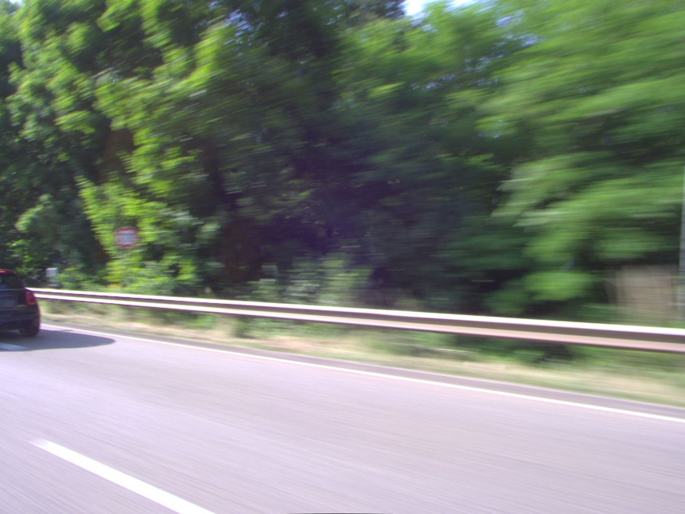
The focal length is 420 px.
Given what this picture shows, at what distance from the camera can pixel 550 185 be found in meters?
8.81

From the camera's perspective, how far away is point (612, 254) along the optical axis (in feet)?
27.0

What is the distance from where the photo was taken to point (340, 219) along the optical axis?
12640 millimetres

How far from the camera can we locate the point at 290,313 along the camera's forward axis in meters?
8.20

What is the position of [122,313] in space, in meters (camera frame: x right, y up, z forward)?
(-5.93, -1.46, 11.20)

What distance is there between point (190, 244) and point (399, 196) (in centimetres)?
714

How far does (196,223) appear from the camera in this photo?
46.6ft

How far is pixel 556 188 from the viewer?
9072 mm

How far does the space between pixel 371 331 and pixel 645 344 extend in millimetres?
3949

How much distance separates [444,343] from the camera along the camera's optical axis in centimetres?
1009

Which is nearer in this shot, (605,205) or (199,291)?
(605,205)

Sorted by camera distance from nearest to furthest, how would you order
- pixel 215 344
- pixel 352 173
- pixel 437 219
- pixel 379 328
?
pixel 379 328
pixel 215 344
pixel 437 219
pixel 352 173

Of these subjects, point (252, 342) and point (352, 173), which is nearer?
point (252, 342)

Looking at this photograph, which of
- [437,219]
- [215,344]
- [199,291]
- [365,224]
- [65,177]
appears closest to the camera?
[215,344]

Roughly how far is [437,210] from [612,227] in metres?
4.15

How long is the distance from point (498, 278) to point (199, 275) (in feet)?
32.6

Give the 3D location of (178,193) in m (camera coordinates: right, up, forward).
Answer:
(-5.52, 2.04, 14.12)

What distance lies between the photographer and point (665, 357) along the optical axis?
5525 mm

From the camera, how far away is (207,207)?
14.5 m

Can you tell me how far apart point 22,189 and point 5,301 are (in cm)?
1845

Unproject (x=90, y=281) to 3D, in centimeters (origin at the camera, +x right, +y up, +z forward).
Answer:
(-967, -90, 1602)

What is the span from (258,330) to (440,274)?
5.15 meters

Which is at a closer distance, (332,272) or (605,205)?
(605,205)
